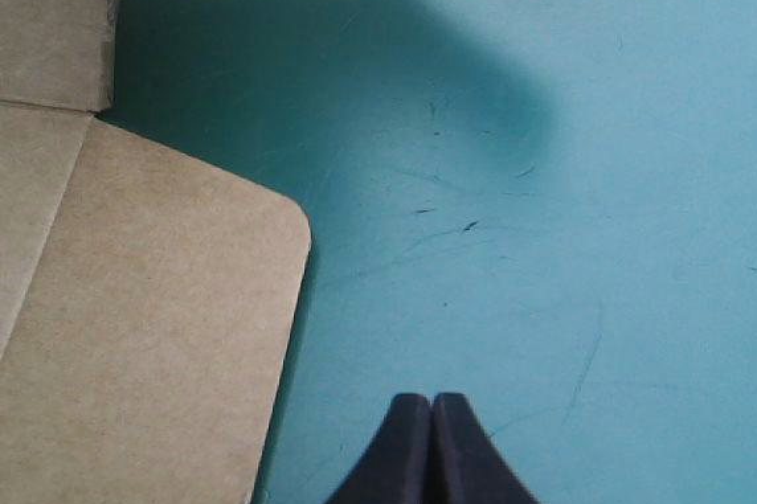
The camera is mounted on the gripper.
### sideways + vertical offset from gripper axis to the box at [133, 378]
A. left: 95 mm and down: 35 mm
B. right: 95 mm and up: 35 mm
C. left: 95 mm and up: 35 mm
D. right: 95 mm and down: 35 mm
A.

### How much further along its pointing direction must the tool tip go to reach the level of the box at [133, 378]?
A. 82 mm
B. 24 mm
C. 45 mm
A.

